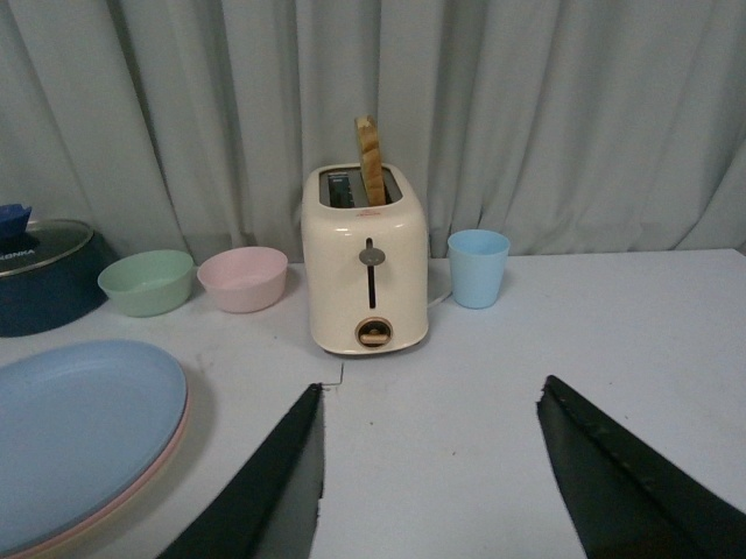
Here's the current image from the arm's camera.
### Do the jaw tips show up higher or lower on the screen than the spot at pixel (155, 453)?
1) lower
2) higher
2) higher

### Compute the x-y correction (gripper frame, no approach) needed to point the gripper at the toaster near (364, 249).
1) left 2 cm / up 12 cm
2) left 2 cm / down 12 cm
2) left 2 cm / down 12 cm

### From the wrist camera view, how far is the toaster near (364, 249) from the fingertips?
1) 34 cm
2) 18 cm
1) 34 cm

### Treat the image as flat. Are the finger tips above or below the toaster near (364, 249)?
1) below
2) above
1) below

